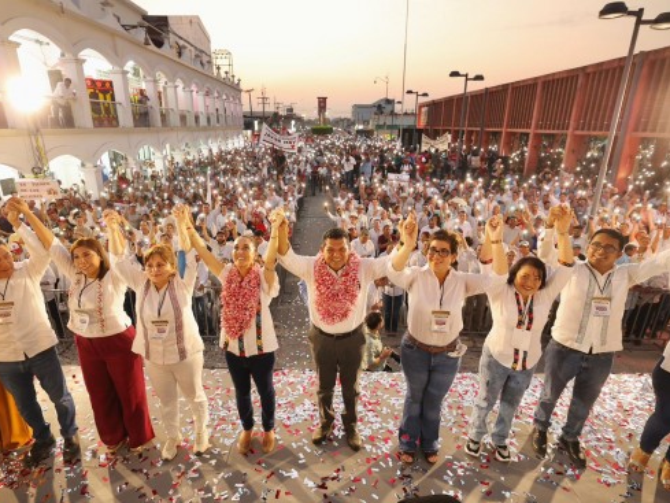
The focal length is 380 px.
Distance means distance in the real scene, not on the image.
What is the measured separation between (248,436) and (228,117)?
3787 centimetres

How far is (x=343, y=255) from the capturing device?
3.01m

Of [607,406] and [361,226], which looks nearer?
[607,406]

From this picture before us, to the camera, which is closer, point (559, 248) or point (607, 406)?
point (559, 248)

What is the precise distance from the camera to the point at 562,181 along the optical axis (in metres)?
16.6

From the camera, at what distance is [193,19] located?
32.0 meters

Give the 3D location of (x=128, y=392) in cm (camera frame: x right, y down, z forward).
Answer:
(-176, 120, 315)

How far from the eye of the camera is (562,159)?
808 inches

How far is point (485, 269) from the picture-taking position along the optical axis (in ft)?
10.6

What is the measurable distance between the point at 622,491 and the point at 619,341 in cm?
123

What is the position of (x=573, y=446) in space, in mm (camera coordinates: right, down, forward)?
(2108, 1728, 3458)

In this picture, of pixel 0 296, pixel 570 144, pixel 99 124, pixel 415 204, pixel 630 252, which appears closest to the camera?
pixel 0 296

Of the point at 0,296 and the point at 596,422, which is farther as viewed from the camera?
the point at 596,422

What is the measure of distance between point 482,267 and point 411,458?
1759 mm

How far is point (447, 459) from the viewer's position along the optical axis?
339 centimetres

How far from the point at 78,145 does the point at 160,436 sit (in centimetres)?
1241

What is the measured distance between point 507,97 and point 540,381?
1075 inches

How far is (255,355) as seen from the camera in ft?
10.2

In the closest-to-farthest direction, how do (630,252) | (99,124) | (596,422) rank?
(596,422) < (630,252) < (99,124)

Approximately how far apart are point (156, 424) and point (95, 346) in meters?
1.22

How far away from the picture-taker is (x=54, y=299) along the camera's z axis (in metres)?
6.01

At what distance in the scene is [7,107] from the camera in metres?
9.97

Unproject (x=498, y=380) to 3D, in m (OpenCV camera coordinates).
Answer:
(1.33, 1.06, 3.17)
